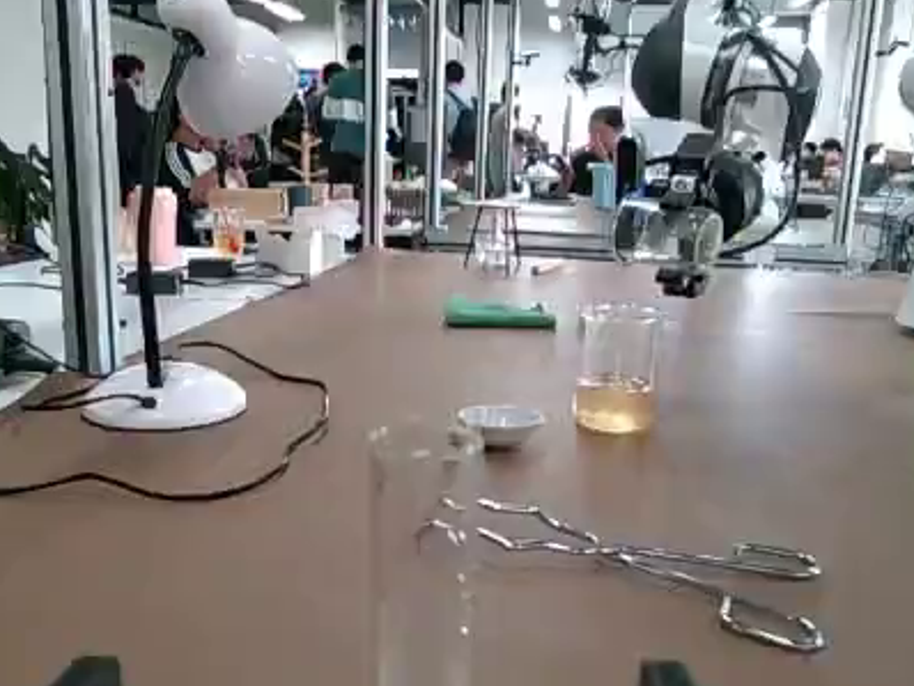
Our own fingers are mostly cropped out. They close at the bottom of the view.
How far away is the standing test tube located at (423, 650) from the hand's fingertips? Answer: The gap is 0.010 metres.
